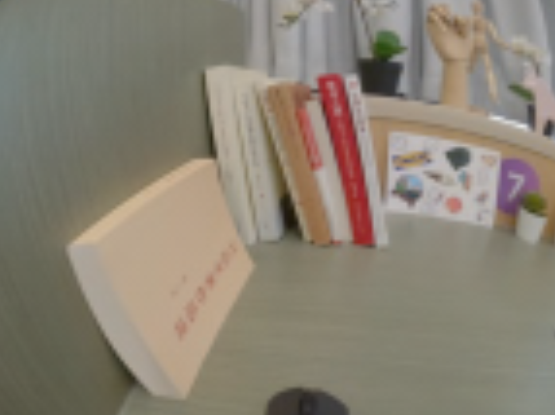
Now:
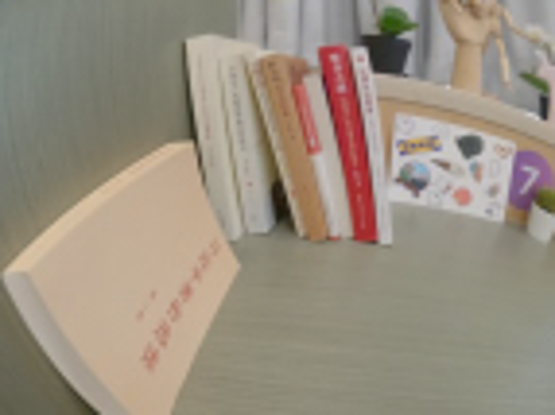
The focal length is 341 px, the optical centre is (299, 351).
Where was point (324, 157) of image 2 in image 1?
[325, 171]
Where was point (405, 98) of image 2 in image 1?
[396, 117]
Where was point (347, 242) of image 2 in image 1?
[348, 245]
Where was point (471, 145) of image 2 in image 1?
[460, 157]
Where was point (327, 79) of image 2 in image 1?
[326, 104]
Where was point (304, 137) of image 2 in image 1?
[308, 155]
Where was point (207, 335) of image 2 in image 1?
[227, 319]
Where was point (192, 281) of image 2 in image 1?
[215, 273]
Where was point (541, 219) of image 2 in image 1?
[529, 221]
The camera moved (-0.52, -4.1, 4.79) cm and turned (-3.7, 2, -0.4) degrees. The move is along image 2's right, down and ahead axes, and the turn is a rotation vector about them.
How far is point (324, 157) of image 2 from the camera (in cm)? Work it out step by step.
In image 1: (325, 171)
Lens distortion: too large to triangulate
Depth ≈ 31.7 cm
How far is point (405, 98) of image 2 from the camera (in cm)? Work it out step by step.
In image 1: (396, 117)
Lens distortion: too large to triangulate
Depth ≈ 37.7 cm
